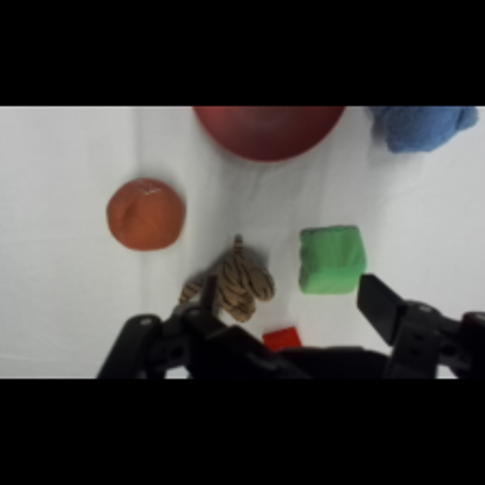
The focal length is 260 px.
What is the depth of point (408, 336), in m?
0.09
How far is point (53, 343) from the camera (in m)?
0.44
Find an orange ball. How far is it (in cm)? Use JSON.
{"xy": [146, 213], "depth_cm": 30.7}
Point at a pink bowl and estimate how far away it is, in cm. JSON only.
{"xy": [269, 130], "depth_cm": 33.7}
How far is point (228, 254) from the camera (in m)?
0.40
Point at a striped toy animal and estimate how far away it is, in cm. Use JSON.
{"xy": [230, 286], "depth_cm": 34.8}
